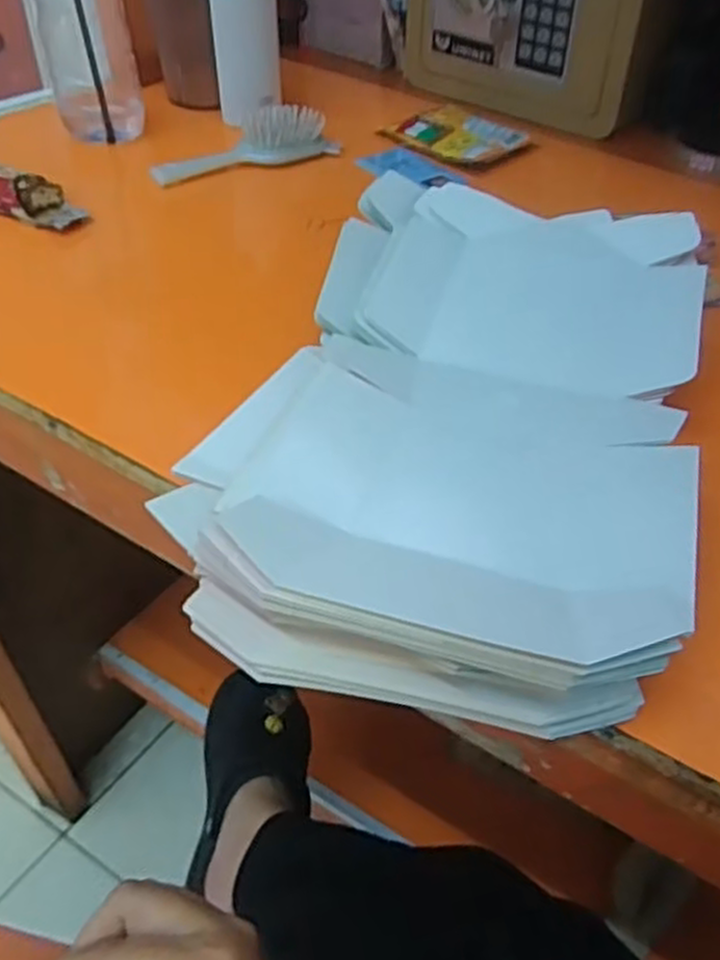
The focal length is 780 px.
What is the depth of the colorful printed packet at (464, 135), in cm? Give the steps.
Opposite edges: (379, 131), (530, 143)
True size parallel to the image plane ≈ 13.5 cm
Size in the image = √((530 - 379)² + (143 - 131)²) = 151 px
Depth = focal length · true size / size in the image = 780 · 13.5 / 151 = 69.7 cm
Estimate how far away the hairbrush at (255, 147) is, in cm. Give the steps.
Opposite edges: (151, 176), (337, 144)
True size parallel to the image plane ≈ 15.0 cm
Size in the image = √((337 - 151)² + (176 - 144)²) = 189 px
Depth = focal length · true size / size in the image = 780 · 15.0 / 189 = 61.9 cm
